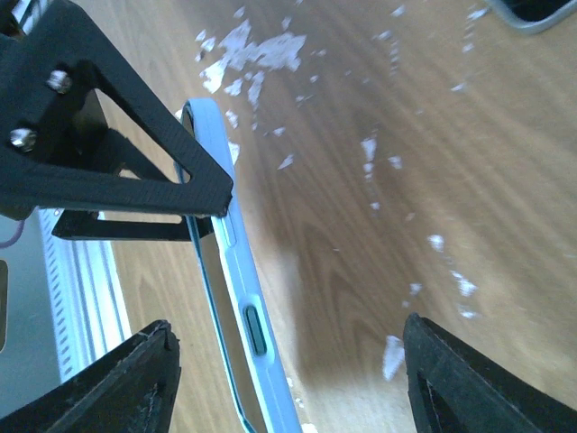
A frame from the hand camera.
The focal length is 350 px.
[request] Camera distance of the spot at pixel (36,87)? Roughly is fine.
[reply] approx. 10 centimeters
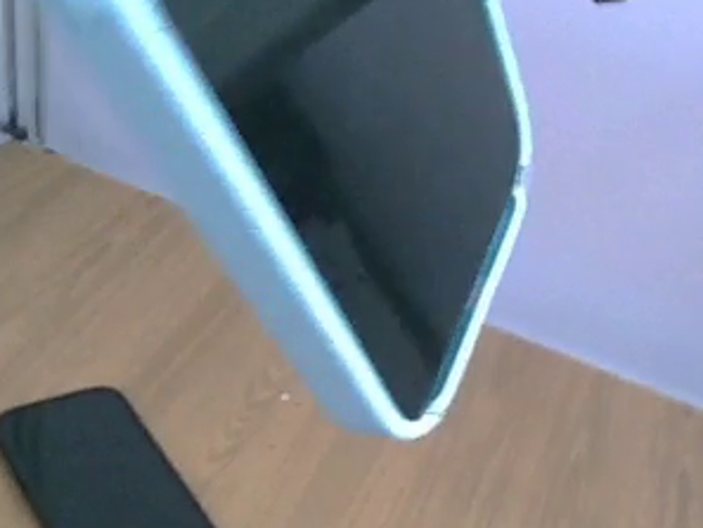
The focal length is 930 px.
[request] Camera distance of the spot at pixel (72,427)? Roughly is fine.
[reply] approx. 52 centimeters
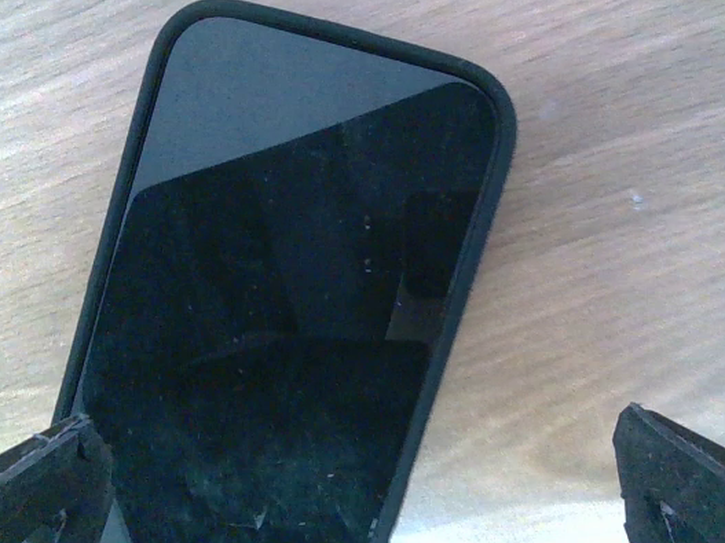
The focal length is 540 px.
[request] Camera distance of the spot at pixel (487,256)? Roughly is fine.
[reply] approx. 11 centimeters
